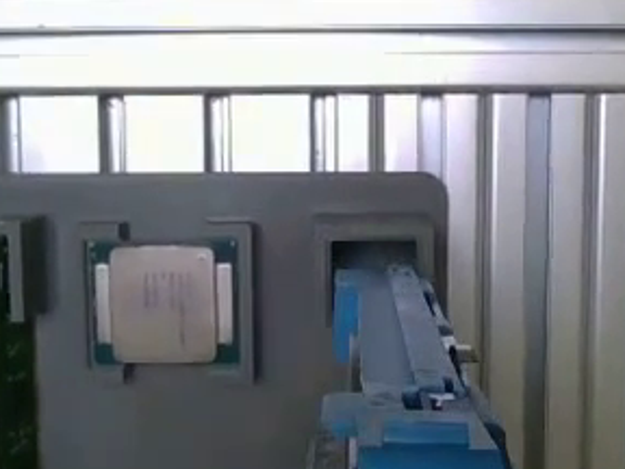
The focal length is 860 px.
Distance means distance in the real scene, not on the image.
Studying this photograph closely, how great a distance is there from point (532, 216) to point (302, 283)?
0.092m

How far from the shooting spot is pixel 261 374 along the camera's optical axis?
1.051 feet

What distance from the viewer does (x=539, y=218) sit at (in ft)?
1.074

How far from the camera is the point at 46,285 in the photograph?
316mm

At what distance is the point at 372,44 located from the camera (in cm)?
32.0

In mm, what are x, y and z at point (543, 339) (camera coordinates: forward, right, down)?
(330, 89, 40)

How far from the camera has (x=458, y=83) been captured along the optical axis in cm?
32.1

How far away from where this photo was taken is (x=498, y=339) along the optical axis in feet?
1.081

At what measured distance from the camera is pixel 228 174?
318 millimetres

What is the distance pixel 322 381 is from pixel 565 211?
11.2 centimetres

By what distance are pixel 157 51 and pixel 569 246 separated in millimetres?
172

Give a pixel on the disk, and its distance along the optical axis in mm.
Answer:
(398, 341), 190 mm

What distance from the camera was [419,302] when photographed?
21.5cm

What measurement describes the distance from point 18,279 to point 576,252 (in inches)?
8.07

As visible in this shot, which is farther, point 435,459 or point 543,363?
point 543,363

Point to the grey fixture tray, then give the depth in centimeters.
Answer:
(291, 431), 32.1 centimeters

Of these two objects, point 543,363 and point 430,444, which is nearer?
point 430,444

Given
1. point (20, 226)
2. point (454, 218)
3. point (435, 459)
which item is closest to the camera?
point (435, 459)

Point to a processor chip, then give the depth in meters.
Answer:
(157, 300), 0.311 meters

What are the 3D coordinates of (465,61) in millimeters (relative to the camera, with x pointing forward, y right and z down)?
(321, 58, -65)
